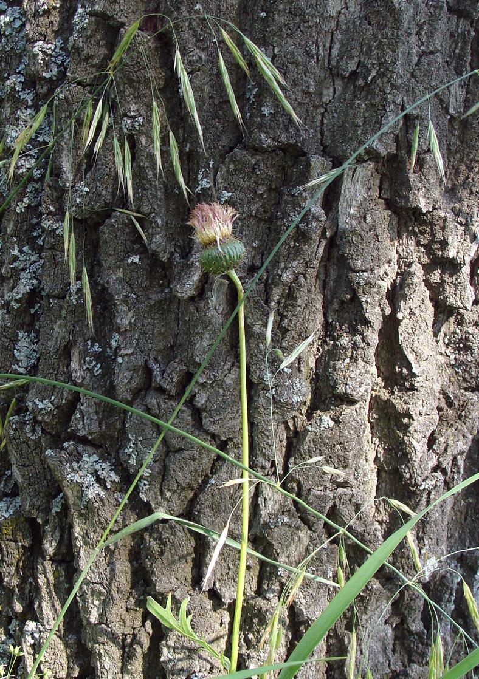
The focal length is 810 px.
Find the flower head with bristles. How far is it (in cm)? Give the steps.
Location: (217, 237)
Edges: (206, 203), (225, 272)
Apparent size = √((225 − 206)² + (272 − 203)²) = 72 px
Actual size ≈ 3.7 cm
Distance from the camera = focal length × actual size ÷ apparent size = 810 × 3.7 ÷ 72 = 41.6 cm
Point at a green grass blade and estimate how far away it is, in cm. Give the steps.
Location: (208, 534)
Edges: (130, 523), (336, 585)
Apparent size = √((336 − 130)² + (585 − 523)²) = 215 px
Actual size ≈ 10.2 cm
Distance from the camera = focal length × actual size ÷ apparent size = 810 × 10.2 ÷ 215 = 38.4 cm
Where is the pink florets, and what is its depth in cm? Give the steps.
Location: (213, 223)
Edges: (188, 223), (237, 216)
Apparent size = √((237 − 188)² + (223 − 216)²) = 49 px
Actual size ≈ 2.6 cm
Distance from the camera = focal length × actual size ÷ apparent size = 810 × 2.6 ÷ 49 = 43.0 cm
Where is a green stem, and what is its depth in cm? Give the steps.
Location: (244, 475)
Edges: (233, 271), (236, 670)
Apparent size = √((236 − 233)² + (670 − 271)²) = 399 px
Actual size ≈ 19.5 cm
Distance from the camera = focal length × actual size ÷ apparent size = 810 × 19.5 ÷ 399 = 39.6 cm
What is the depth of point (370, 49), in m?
0.440
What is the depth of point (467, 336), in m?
0.465
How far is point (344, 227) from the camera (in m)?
0.443
